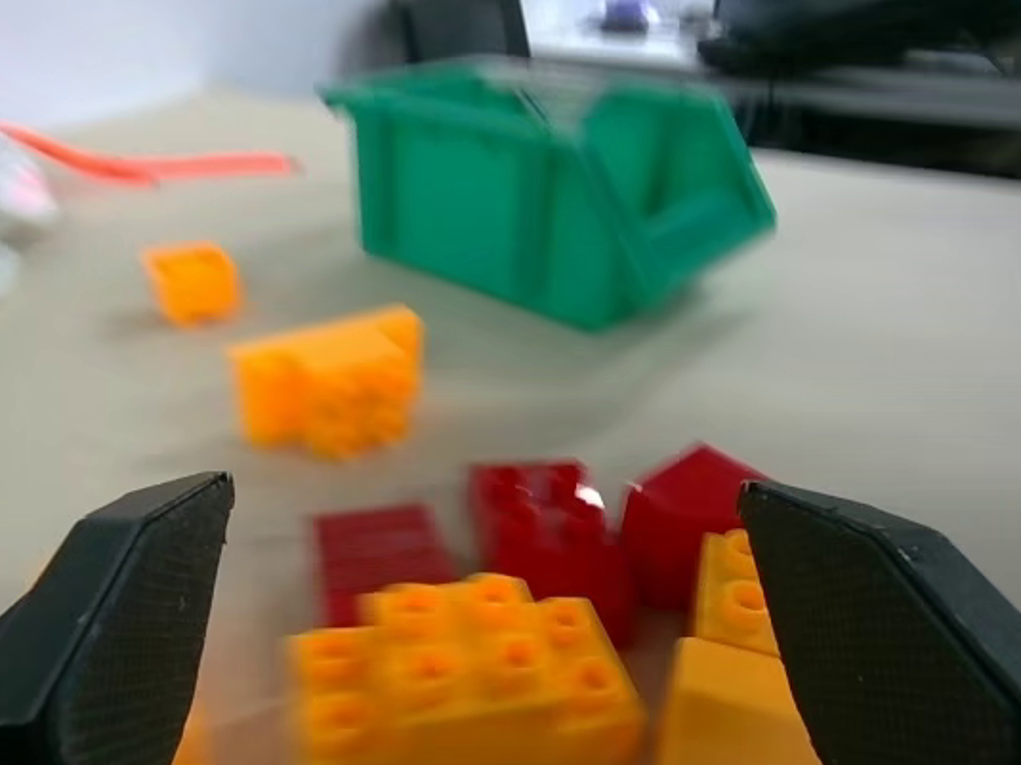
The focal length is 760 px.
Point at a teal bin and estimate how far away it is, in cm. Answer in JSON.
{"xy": [563, 195], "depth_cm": 28.4}
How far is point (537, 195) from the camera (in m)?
0.292
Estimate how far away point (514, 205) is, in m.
0.302
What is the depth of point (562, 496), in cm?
18.2
